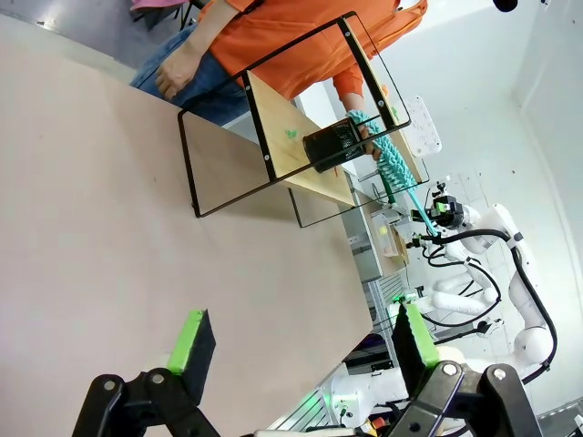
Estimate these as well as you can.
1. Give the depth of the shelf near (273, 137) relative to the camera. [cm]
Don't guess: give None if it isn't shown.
approximately 50.4 cm
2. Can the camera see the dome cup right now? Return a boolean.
false
